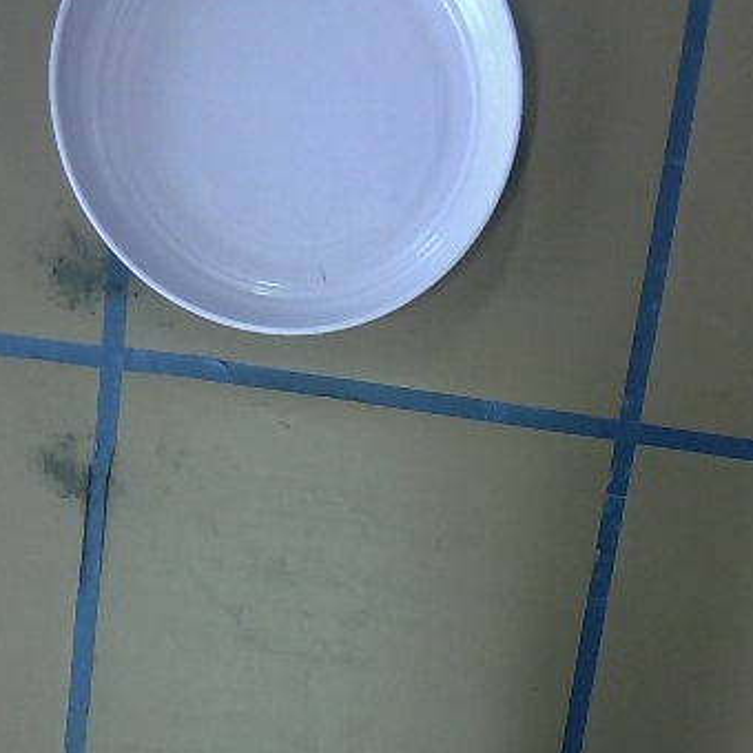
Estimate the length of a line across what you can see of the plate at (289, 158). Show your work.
True size ≈ 18.9 cm
Edge pixels: (63, 163), (510, 163)
Size in pixels = 510 − 63 = 447 px
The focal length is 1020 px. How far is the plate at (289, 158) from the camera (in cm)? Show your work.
Depth = focal length × true size / size in pixels = 1020 × 18.9 / 447 = 43.1 cm
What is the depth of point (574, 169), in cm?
45.8
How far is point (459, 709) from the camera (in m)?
0.499
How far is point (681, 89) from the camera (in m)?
0.452
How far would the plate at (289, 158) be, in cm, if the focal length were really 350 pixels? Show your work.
Depth = focal length × true size / size in pixels = 350 × 18.9 / 447 = 14.8 cm
